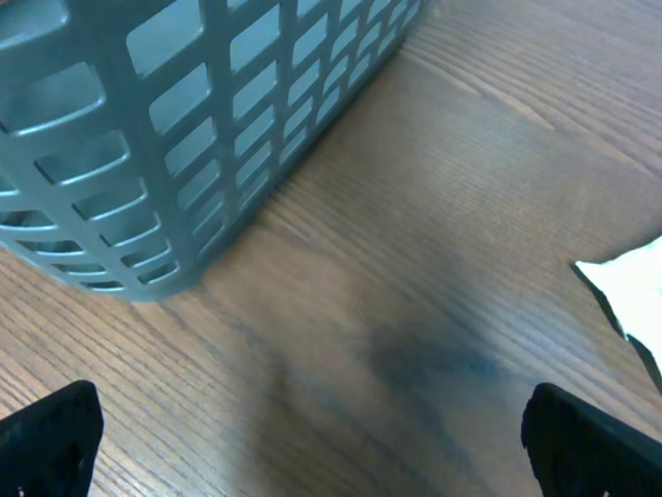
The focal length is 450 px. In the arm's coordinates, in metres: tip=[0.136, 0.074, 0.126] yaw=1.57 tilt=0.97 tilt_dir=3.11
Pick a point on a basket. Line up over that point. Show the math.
Basket: pixel (102, 123)
Going straight down, the gripper lands at: (292, 459)
Offset right in the picture ≈ -0.051 m
Offset up in the picture ≈ 0.062 m
Picture right, in the arm's axes = (cos(yaw), sin(yaw)) = (cos(1.57), sin(1.57)) = (0.001, 1.000)
Picture up, in the arm's axes = (-sin(yaw), cos(yaw)) = (-1.000, 0.001)
Move = offset right × picture right + offset up × picture up = -0.051 × (0.001, 1.000) + 0.062 × (-1.000, 0.001) = (-0.062, -0.051) m
Goal = tip + move = (0.136, 0.074) + (-0.062, -0.051) = (0.074, 0.023) m
Length of the move = √((-0.062)² + (-0.051)²) = 0.080 m
Already lined up (within 0.02 m)? 0.080 ≥ 0.02, so no
